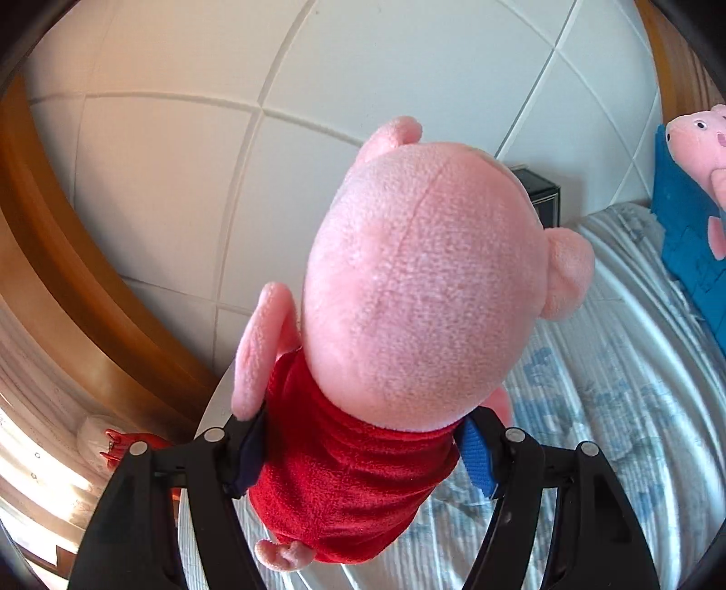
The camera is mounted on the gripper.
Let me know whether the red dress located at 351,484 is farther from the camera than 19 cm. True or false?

false

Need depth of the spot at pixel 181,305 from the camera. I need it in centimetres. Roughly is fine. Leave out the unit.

58

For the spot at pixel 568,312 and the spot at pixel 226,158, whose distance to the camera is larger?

spot at pixel 226,158

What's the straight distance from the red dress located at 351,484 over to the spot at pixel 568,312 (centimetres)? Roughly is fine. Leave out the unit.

9

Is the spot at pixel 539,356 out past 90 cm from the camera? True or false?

false

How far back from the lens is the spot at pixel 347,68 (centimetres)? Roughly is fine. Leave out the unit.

35

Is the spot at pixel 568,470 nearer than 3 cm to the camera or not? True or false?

false

